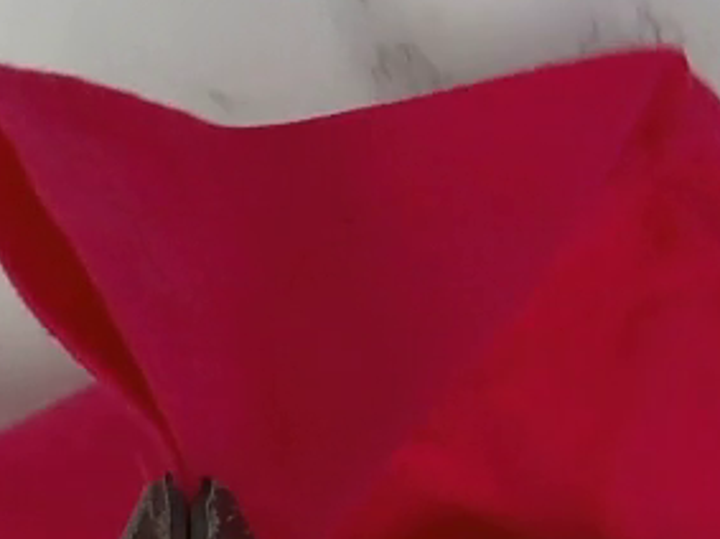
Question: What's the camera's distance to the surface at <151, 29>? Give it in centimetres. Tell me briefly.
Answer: 29.8 cm.

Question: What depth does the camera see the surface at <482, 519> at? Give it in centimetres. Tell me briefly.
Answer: I'd say 27.5 cm.

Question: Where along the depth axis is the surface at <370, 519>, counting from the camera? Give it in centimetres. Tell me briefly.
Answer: Looks like 27.5 cm.

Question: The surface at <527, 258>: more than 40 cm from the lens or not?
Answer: no

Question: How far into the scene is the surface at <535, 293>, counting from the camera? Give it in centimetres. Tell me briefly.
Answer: Around 27.7 cm.

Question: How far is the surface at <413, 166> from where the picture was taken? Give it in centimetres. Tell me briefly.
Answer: 27.9 cm or so.

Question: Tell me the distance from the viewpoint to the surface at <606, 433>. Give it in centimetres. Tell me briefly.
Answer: I'd say 27.6 cm.

